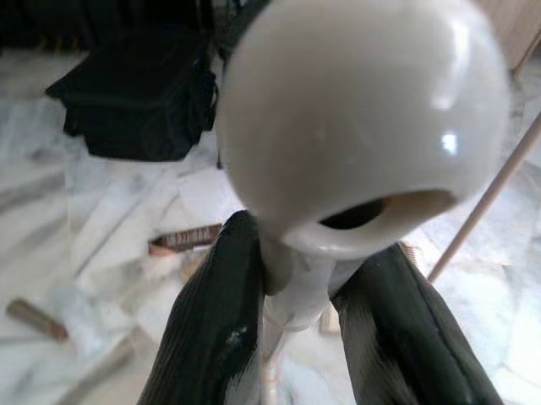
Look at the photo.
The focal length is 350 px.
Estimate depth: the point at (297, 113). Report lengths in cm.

5.9 cm

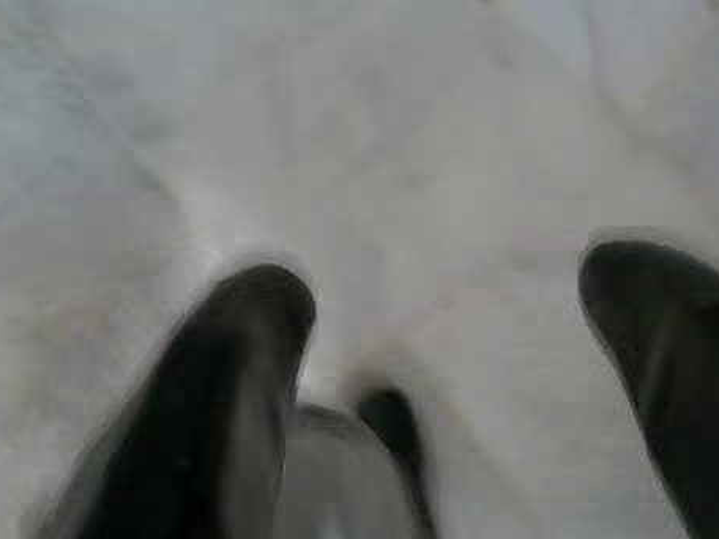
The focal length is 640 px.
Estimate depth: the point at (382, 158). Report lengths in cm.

67.9 cm

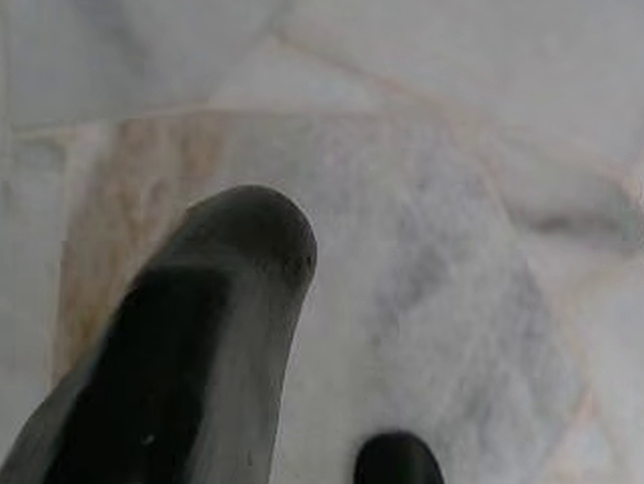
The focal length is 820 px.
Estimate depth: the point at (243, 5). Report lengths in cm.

70.6 cm

